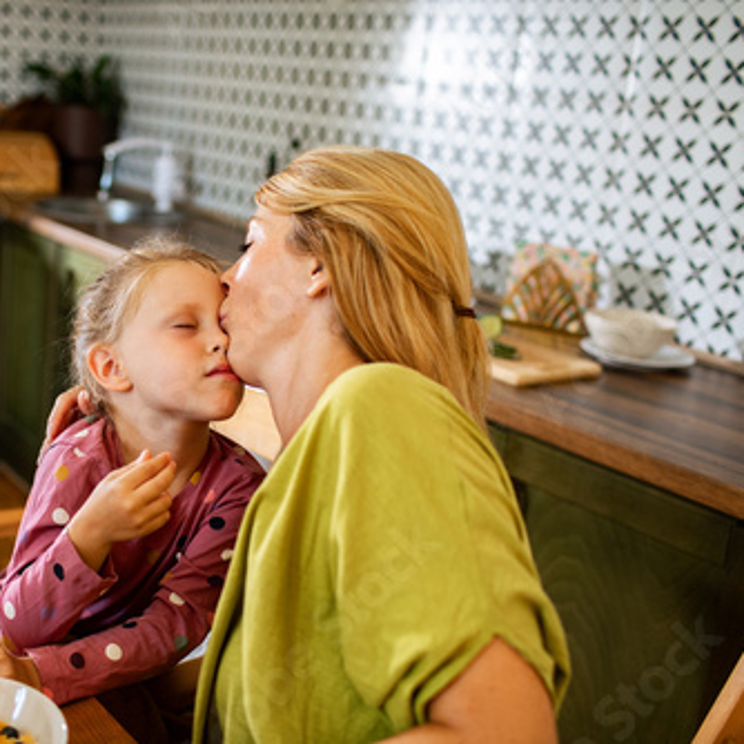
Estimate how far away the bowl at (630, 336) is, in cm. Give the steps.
Edge pixels: (584, 317), (675, 334)
Real size ≈ 19.0 cm
Size in pixels = √((675 - 584)² + (334 - 317)²) = 93 px
Focal length ≈ 1030 px
Distance = focal length × real size / size in pixels = 1030 × 19.0 / 93 = 210.4 cm
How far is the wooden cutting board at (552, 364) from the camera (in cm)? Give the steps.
Edge pixels: (490, 362), (601, 371)
Real size ≈ 21.5 cm
Size in pixels = √((601 - 490)² + (371 - 362)²) = 111 px
Distance = focal length × real size / size in pixels = 1030 × 21.5 / 111 = 199.5 cm
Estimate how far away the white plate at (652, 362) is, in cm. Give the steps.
Edge pixels: (582, 350), (695, 359)
Real size ≈ 23.6 cm
Size in pixels = √((695 - 582)² + (359 - 350)²) = 113 px
Distance = focal length × real size / size in pixels = 1030 × 23.6 / 113 = 215.1 cm
